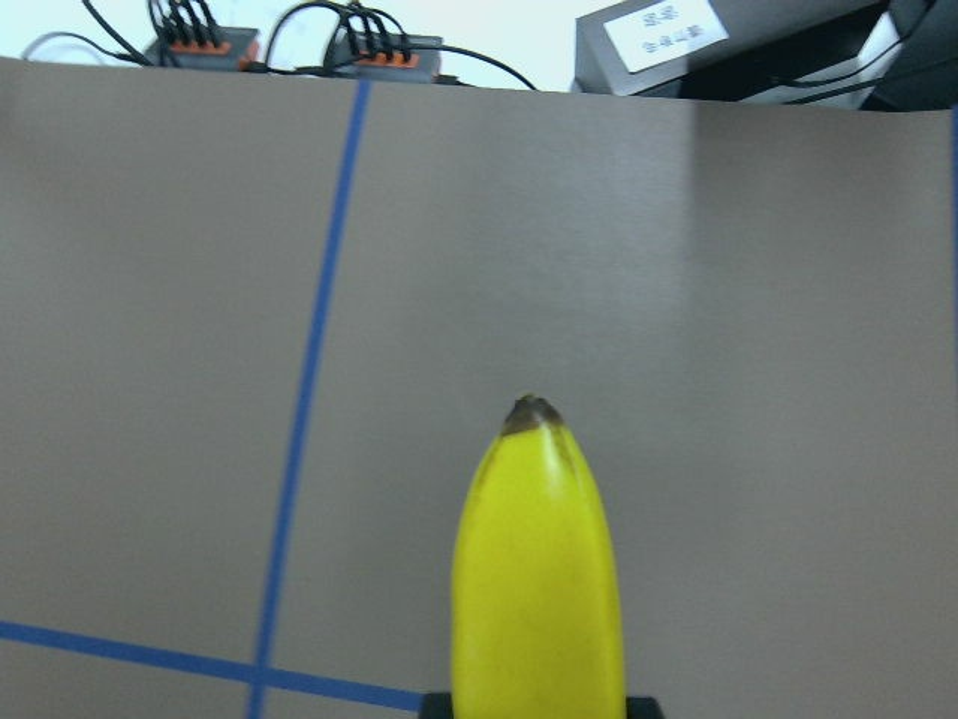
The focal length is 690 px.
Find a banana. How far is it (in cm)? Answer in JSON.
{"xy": [536, 617], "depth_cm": 13.0}
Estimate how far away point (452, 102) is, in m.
0.51
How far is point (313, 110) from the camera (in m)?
0.53
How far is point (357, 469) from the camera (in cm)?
45.6
